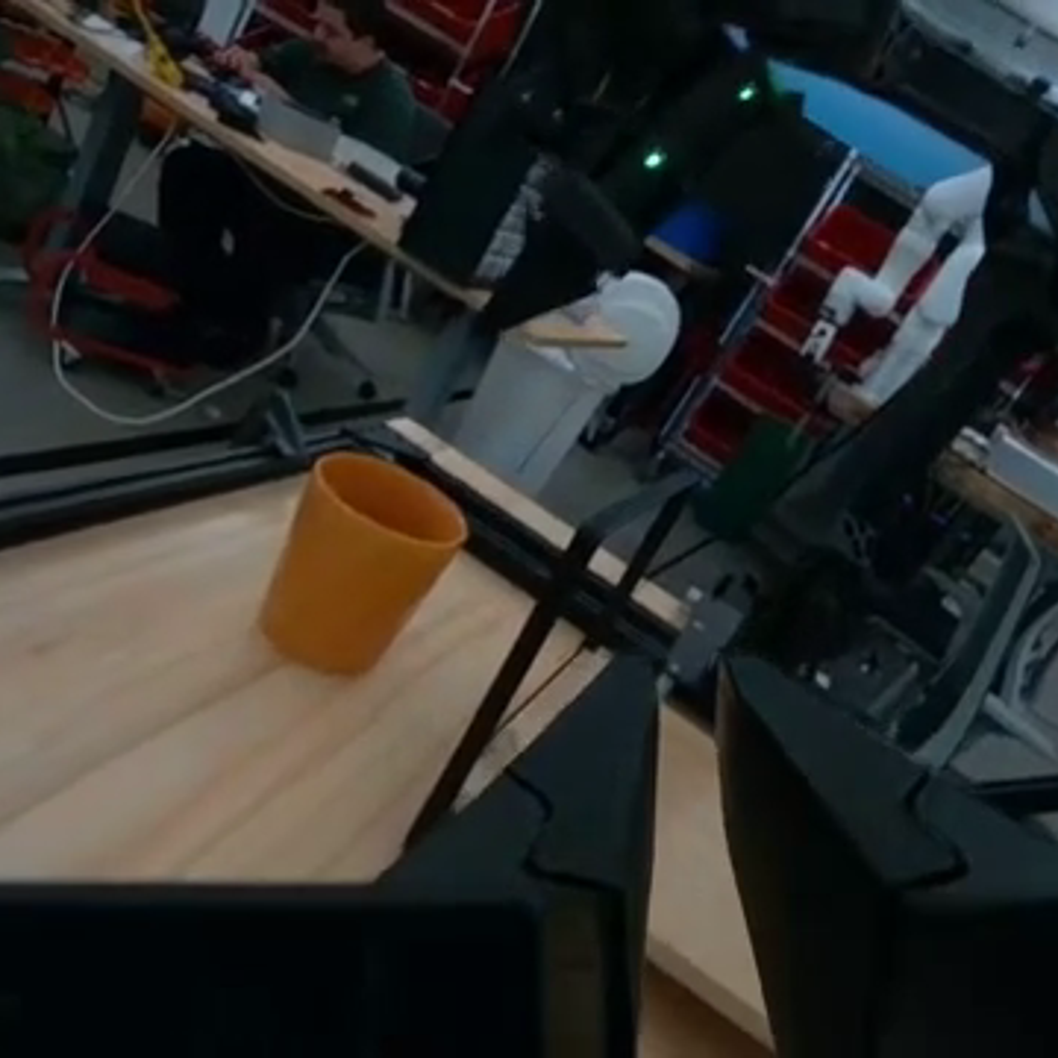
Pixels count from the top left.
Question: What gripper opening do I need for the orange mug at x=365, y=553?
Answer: Just about 76 mm.

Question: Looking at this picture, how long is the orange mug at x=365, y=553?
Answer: It measures roughly 124 mm.

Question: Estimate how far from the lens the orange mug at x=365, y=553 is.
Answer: Maybe 484 mm.

